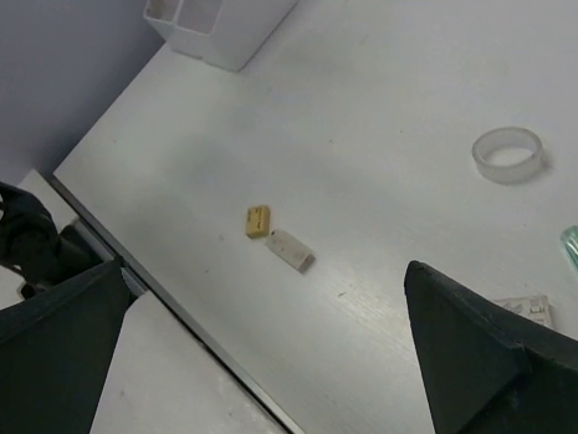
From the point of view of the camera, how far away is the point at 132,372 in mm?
502

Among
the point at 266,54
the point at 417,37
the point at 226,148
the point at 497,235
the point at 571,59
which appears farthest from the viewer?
the point at 266,54

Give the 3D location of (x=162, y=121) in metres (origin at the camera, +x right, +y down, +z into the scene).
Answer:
(-0.185, -0.139, 0.705)

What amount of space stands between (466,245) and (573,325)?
9.8cm

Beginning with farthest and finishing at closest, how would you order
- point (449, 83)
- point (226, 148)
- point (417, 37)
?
point (226, 148) > point (417, 37) > point (449, 83)

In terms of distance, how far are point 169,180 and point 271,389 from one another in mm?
316

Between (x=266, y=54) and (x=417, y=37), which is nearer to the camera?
(x=417, y=37)

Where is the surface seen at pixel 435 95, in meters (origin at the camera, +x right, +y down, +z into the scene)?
(0.150, -0.125, 0.498)

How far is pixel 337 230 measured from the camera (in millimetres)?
475

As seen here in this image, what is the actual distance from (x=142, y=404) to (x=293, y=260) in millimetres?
206

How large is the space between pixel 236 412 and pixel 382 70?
0.389 m

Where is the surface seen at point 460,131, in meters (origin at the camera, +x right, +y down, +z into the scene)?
(0.163, -0.082, 0.463)

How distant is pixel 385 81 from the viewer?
1.769 ft

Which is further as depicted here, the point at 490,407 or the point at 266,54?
the point at 266,54

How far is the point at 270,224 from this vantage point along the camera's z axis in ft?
1.698

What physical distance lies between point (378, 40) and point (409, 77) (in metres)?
0.081

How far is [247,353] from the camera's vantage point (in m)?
0.456

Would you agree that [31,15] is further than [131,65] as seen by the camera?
No

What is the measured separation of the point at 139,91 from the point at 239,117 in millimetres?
243

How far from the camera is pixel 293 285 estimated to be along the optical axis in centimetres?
46.8

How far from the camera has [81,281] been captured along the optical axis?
0.396 feet

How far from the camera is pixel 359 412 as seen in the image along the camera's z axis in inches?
15.09

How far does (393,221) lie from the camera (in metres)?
0.451
